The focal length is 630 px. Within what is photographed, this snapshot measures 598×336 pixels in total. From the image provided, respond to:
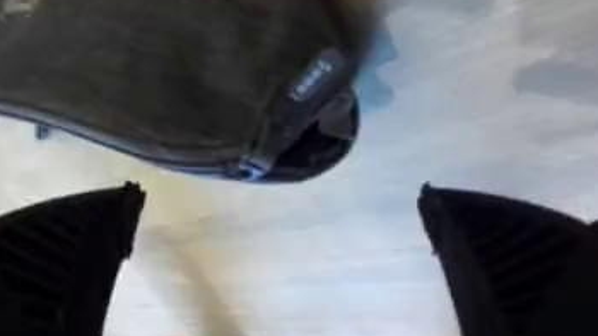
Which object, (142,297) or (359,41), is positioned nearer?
(359,41)

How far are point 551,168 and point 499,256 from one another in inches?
5.73

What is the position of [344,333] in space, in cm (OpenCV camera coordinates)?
(3.4, 12.4, 47.8)

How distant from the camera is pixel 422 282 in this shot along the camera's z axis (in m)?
0.379

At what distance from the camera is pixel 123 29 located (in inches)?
10.92

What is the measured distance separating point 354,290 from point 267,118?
0.222m

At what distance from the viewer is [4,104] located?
286mm

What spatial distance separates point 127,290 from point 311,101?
0.521 metres

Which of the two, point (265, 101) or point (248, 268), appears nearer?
point (265, 101)

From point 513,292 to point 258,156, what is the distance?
0.126 meters

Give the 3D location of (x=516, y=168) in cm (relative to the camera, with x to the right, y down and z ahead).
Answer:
(9.6, 0.0, 28.2)

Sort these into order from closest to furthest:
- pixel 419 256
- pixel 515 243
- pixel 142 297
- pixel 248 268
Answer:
pixel 515 243, pixel 419 256, pixel 248 268, pixel 142 297

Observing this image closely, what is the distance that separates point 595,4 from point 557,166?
7.7cm

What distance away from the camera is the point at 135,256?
2.031 ft

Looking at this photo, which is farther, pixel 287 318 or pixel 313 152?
pixel 287 318

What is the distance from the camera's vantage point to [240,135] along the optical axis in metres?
0.241

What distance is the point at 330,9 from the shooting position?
10.33 inches

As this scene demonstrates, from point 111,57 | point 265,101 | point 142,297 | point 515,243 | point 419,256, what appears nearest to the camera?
point 515,243

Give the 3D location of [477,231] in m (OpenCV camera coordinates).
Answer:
(0.042, 0.015, 0.151)

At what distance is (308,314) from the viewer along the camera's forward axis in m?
0.491

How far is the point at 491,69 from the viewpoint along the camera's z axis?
0.839 ft

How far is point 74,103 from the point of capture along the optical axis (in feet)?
0.875
